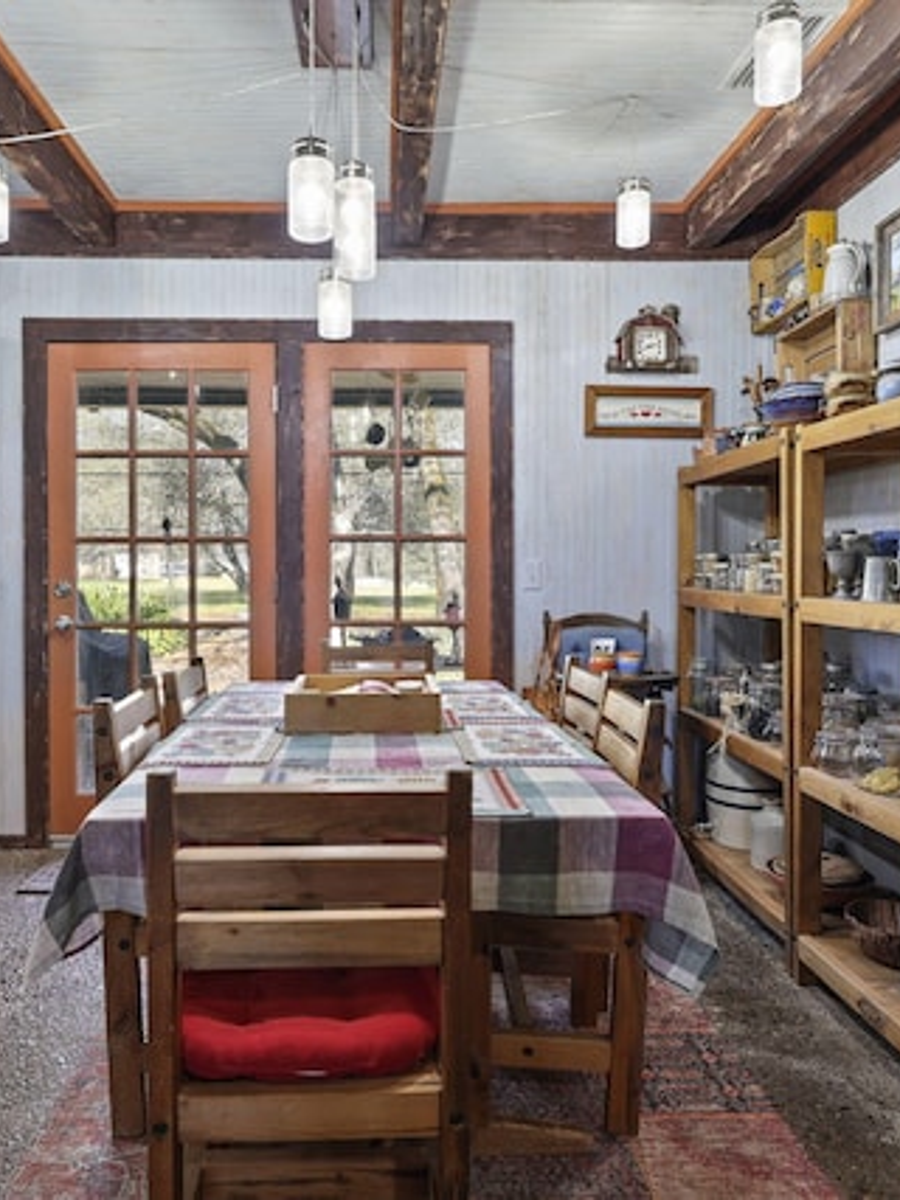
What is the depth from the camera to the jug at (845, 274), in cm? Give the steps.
Edge pixels: (844, 239), (844, 299)
Physical span across the line of sight ≈ 20.0 cm
Span in the image = 299 - 239 = 60 px
Focal length ≈ 930 px
Distance = focal length × physical span / span in the image = 930 × 20.0 / 60 = 310.0 cm
